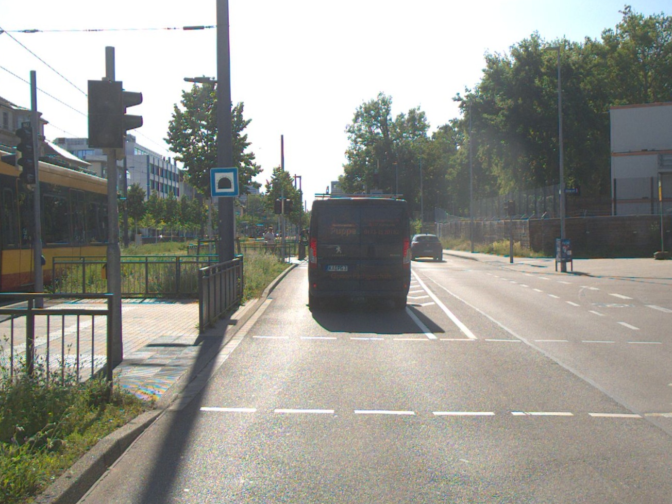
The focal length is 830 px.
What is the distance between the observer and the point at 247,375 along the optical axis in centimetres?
921

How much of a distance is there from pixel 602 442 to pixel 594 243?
135ft

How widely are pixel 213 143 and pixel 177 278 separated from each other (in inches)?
382

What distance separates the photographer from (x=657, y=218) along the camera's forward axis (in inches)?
1710

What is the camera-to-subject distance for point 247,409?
294 inches

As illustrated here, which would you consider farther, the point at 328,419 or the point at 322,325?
the point at 322,325

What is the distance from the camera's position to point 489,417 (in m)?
7.26

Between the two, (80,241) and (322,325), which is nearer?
(322,325)

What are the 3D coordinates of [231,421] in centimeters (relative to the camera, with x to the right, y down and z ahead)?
(-86, 133, 693)

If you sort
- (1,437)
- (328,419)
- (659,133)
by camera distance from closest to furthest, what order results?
(1,437), (328,419), (659,133)

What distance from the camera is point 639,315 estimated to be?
15995 mm

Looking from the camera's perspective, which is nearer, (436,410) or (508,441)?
(508,441)

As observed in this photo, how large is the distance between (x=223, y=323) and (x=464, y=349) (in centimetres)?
453

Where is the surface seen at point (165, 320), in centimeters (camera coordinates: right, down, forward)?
(-299, 115, 1472)

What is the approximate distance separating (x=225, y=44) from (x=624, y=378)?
1196 centimetres

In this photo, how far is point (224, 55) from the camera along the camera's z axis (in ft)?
59.4

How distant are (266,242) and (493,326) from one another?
32.7 meters

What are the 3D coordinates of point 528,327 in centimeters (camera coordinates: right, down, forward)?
(319, 120, 1377)

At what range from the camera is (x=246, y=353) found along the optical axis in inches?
425

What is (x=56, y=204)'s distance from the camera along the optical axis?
22341mm

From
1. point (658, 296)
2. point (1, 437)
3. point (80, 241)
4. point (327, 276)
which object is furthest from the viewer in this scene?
point (80, 241)

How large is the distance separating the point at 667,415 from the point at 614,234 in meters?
39.7

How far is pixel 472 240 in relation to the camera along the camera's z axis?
191 feet
